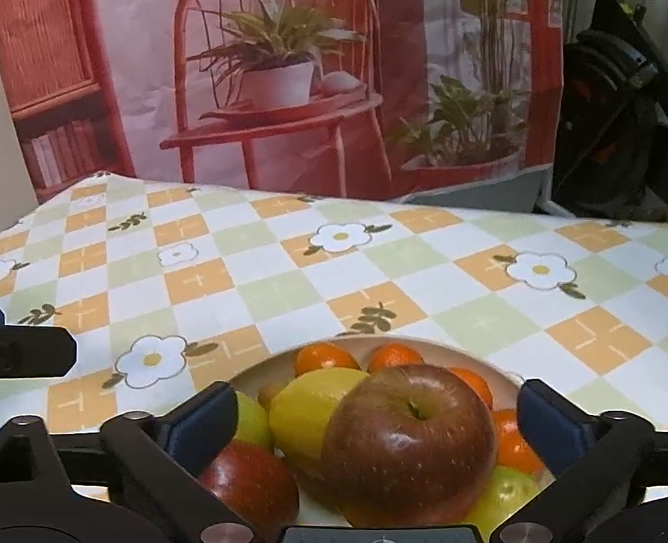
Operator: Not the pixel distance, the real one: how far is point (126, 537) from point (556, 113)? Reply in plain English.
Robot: distance from point (126, 537) to point (556, 113) is roughly 135.5cm
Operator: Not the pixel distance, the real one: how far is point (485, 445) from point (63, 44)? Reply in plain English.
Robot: distance from point (485, 445) to point (63, 44) is roughly 92.9cm
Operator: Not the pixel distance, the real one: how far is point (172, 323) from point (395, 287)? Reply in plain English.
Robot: distance from point (172, 323) to point (395, 287) is roughly 17.4cm
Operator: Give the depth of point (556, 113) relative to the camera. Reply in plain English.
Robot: The depth of point (556, 113) is 118.5cm.
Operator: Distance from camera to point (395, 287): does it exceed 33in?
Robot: Nope.
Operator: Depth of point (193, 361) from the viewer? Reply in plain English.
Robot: Point (193, 361) has a depth from the camera of 33.9cm.
